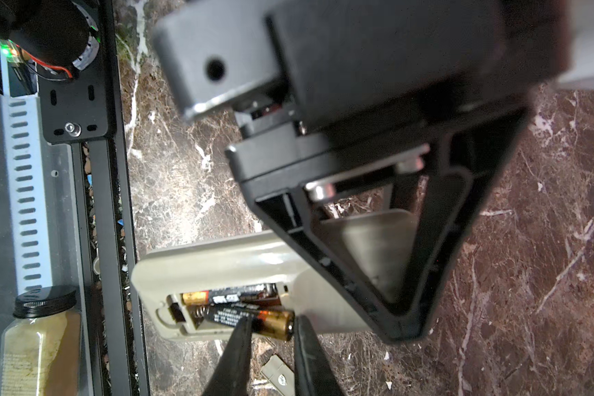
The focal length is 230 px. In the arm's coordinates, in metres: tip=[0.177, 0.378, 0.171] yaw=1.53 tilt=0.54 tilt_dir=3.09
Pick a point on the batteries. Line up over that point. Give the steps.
Batteries: pixel (240, 291)
Where the gripper would land: (268, 330)
Error right in the image ≈ -0.013 m
Error up in the image ≈ 0.013 m
Image right, in the arm's axes = (cos(yaw), sin(yaw)) = (cos(1.53), sin(1.53)) = (0.041, 0.999)
Image up, in the arm's axes = (-sin(yaw), cos(yaw)) = (-0.999, 0.041)
Move = error right * image right + error up * image up = -0.013 * (0.041, 0.999) + 0.013 * (-0.999, 0.041) = (-0.014, -0.012) m
Target = tip + move = (0.177, 0.378) + (-0.014, -0.012) = (0.163, 0.366) m
Distance to move = sqrt((-0.014)^2 + (-0.012)^2) = 0.018 m
Lined up to begin with (within 0.02 m)? 0.018 < 0.02, so yes
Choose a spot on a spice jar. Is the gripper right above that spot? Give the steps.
Spice jar: pixel (41, 340)
Where the gripper would land: (268, 330)
Error right in the image ≈ -0.200 m
Error up in the image ≈ -0.058 m
Image right, in the arm's axes = (cos(yaw), sin(yaw)) = (cos(1.53), sin(1.53)) = (0.041, 0.999)
Image up, in the arm's axes = (-sin(yaw), cos(yaw)) = (-0.999, 0.041)
Move = error right * image right + error up * image up = -0.200 * (0.041, 0.999) + (-0.058) * (-0.999, 0.041) = (0.050, -0.202) m
Target = tip + move = (0.177, 0.378) + (0.050, -0.202) = (0.227, 0.176) m
Distance to move = sqrt(0.050^2 + (-0.202)^2) = 0.208 m
Lined up (within 0.02 m)? 0.208 >= 0.02, so no
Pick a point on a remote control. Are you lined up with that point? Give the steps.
Remote control: pixel (229, 259)
Where the gripper would land: (268, 330)
Error right in the image ≈ -0.016 m
Error up in the image ≈ 0.027 m
Image right, in the arm's axes = (cos(yaw), sin(yaw)) = (cos(1.53), sin(1.53)) = (0.041, 0.999)
Image up, in the arm's axes = (-sin(yaw), cos(yaw)) = (-0.999, 0.041)
Move = error right * image right + error up * image up = -0.016 * (0.041, 0.999) + 0.027 * (-0.999, 0.041) = (-0.028, -0.015) m
Target = tip + move = (0.177, 0.378) + (-0.028, -0.015) = (0.149, 0.363) m
Distance to move = sqrt((-0.028)^2 + (-0.015)^2) = 0.032 m
Lined up (within 0.02 m)? 0.032 >= 0.02, so no
